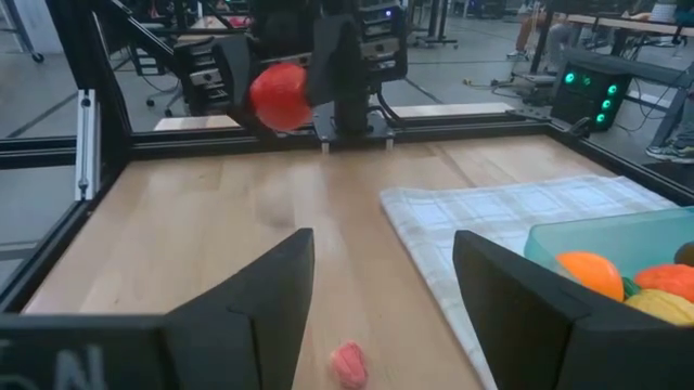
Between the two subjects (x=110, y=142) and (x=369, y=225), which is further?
(x=110, y=142)

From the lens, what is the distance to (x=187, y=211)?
1.358 feet

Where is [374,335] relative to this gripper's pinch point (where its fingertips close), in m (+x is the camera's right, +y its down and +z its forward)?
(0.012, 0.095, 0.168)

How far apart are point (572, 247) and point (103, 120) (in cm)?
57.1

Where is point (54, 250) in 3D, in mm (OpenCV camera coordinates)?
(-291, 59, 348)

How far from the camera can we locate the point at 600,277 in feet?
0.861

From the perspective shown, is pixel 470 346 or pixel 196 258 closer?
pixel 470 346

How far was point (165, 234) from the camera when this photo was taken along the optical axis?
378 millimetres

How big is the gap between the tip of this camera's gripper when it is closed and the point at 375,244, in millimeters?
265

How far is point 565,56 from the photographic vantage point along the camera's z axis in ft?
10.299

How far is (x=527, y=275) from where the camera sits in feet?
0.246

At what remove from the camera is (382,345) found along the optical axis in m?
0.270

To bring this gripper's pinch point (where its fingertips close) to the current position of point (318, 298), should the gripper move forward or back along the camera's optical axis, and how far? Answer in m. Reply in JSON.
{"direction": "forward", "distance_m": 0.199}

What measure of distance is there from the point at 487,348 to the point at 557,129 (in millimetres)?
657

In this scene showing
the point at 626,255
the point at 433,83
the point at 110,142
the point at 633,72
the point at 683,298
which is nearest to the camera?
the point at 683,298

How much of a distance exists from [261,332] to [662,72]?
355.2 centimetres

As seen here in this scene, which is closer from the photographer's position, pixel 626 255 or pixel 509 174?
pixel 626 255

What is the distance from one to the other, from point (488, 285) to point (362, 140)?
1.624ft

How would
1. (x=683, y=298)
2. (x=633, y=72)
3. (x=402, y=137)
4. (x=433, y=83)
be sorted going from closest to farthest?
(x=683, y=298) < (x=402, y=137) < (x=633, y=72) < (x=433, y=83)

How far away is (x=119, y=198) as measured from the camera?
436mm

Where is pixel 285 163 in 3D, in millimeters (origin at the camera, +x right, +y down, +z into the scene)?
(-90, -43, 526)

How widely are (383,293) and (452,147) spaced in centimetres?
35.2

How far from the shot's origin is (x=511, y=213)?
0.417m

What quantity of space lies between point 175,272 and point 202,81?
17.7cm

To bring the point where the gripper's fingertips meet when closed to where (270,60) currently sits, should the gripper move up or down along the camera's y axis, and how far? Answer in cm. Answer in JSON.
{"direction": "up", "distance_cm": 13.0}

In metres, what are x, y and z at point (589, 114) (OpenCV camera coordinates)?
(2.051, -0.651, 2.928)

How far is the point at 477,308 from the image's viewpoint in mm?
88
